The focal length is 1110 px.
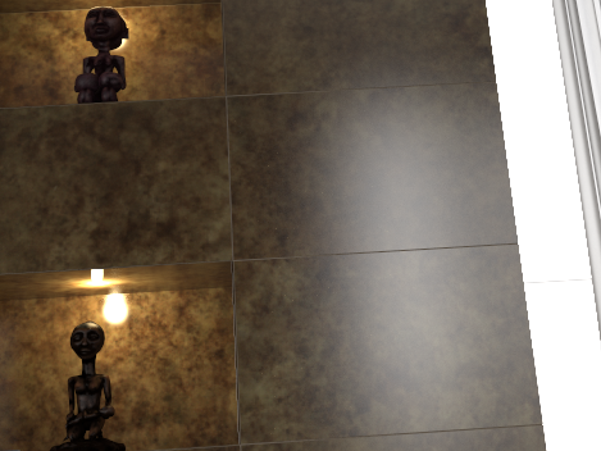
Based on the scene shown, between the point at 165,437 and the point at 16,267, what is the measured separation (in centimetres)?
51

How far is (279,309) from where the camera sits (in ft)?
7.44

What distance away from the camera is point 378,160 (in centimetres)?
234

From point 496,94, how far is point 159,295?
0.88 metres

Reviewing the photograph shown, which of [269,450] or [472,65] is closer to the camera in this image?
[269,450]

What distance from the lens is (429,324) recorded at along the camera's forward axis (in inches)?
89.2

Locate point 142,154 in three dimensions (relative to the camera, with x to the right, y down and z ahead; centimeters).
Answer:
(-33, -15, 234)

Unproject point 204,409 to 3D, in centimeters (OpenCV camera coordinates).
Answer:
(-21, 40, 251)

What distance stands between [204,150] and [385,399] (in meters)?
0.63

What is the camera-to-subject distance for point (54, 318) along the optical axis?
2546 mm

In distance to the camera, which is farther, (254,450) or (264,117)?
(264,117)

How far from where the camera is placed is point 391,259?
90.4 inches

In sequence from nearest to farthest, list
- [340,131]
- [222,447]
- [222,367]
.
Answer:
[222,447] → [340,131] → [222,367]

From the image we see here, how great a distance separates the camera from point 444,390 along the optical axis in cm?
224

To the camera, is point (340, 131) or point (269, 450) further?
point (340, 131)

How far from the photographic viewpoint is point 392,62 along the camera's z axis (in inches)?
94.4

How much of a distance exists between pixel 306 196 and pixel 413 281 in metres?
0.28

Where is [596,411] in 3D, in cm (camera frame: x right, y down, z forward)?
(121, 75, 469)

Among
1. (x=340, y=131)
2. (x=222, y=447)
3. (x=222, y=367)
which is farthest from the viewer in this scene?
(x=222, y=367)

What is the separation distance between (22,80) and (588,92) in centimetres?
134

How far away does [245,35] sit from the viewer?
241cm

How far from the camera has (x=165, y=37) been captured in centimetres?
271

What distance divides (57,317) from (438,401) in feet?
2.91
